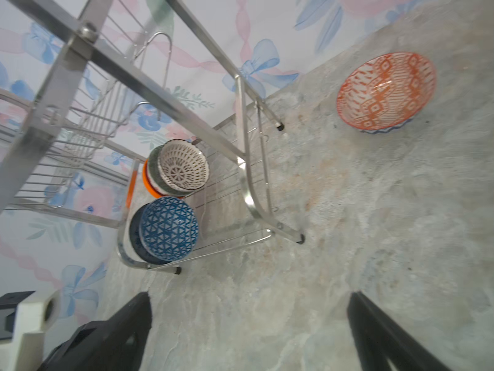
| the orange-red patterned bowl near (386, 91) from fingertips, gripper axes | 22.0 centimetres right, then 6.5 centimetres up, then 29.1 centimetres forward |
